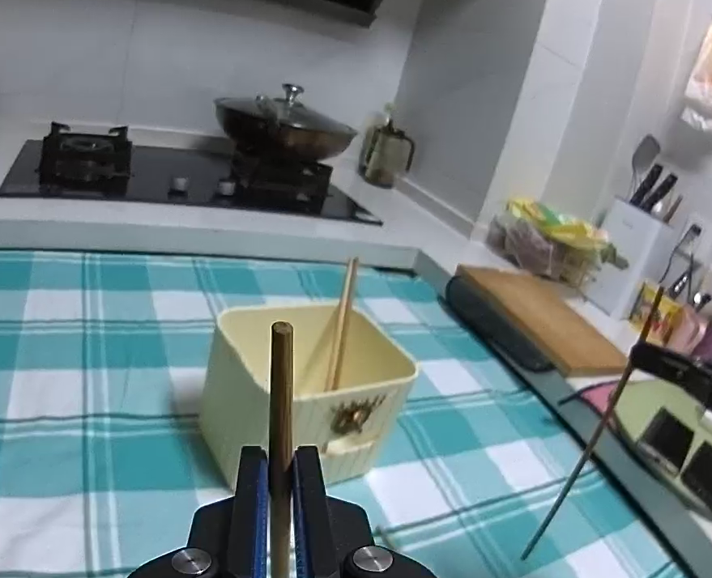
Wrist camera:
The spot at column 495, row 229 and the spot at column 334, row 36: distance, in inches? about 27.3 in
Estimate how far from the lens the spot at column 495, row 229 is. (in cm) about 118.0 cm
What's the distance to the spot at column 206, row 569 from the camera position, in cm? about 6.6 cm
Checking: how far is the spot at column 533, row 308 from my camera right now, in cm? about 84.0 cm
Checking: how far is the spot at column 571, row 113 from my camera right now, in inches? about 45.0 in
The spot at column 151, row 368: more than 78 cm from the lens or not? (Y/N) N
